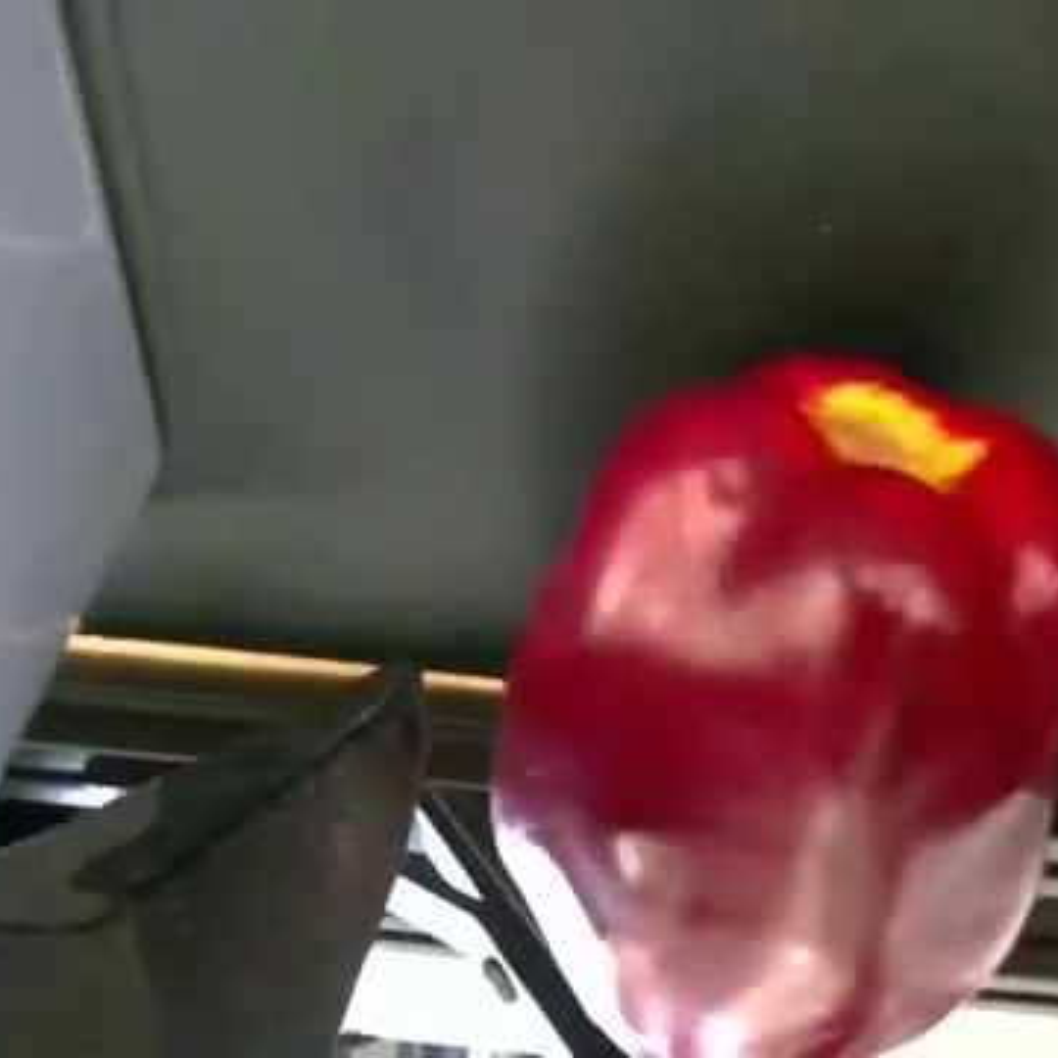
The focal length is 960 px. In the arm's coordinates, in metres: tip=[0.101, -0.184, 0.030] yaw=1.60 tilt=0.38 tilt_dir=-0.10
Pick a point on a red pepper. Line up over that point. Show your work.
Red pepper: at (833, 650)
Spot straight below the gripper: (758, 459)
Gap right in the image ≈ 0.006 m
Gap up in the image ≈ 0.019 m (measured parallel to the ground, though from here the point appears below the landing spot)
Image right, in the arm's axes = (cos(yaw), sin(yaw)) = (cos(1.60), sin(1.60)) = (-0.029, 1.000)
Image up, in the arm's axes = (-sin(yaw), cos(yaw)) = (-1.000, -0.029)
Move = gap right × image right + gap up × image up = 0.006 × (-0.029, 1.000) + 0.019 × (-1.000, -0.029) = (-0.019, 0.005) m
Goal = tip + move = (0.101, -0.184) + (-0.019, 0.005) = (0.082, -0.179) m
Length of the move = √((-0.019)² + 0.005²) = 0.01965 m
Lined up before moving (within 0.02 m)? 0.01965 < 0.02, so yes
